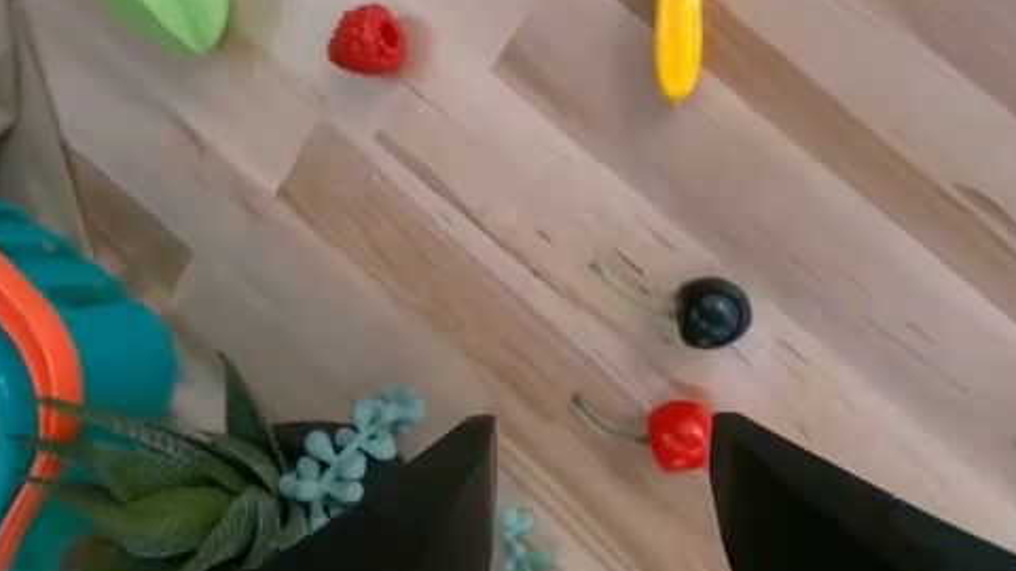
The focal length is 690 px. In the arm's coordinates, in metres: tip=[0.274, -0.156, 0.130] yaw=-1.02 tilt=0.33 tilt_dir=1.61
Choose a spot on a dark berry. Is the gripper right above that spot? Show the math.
Dark berry: pixel (712, 311)
Going straight down, the gripper lands at: (685, 313)
Error right in the picture ≈ 0.009 m
Error up in the picture ≈ 0.001 m
Picture right, in the arm's axes = (cos(yaw), sin(yaw)) = (cos(-1.02), sin(-1.02)) = (0.523, -0.852)
Picture up, in the arm's axes = (-sin(yaw), cos(yaw)) = (0.852, 0.523)
Move = error right * picture right + error up * picture up = 0.009 * (0.523, -0.852) + 0.001 * (0.852, 0.523) = (0.006, -0.007) m
Target = tip + move = (0.274, -0.156) + (0.006, -0.007) = (0.280, -0.163) m
Distance to move = sqrt(0.006^2 + (-0.007)^2) = 0.009 m
Lined up (within 0.02 m)? 0.009 < 0.02, so yes
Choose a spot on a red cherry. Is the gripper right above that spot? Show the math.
Red cherry: pixel (678, 434)
Going straight down, the gripper lands at: (685, 313)
Error right in the picture ≈ -0.001 m
Error up in the picture ≈ -0.044 m
Picture right, in the arm's axes = (cos(yaw), sin(yaw)) = (cos(-1.02), sin(-1.02)) = (0.523, -0.852)
Picture up, in the arm's axes = (-sin(yaw), cos(yaw)) = (0.852, 0.523)
Move = error right * picture right + error up * picture up = -0.001 * (0.523, -0.852) + (-0.044) * (0.852, 0.523) = (-0.038, -0.022) m
Target = tip + move = (0.274, -0.156) + (-0.038, -0.022) = (0.236, -0.178) m
Distance to move = sqrt((-0.038)^2 + (-0.022)^2) = 0.044 m
Lined up (within 0.02 m)? 0.044 >= 0.02, so no
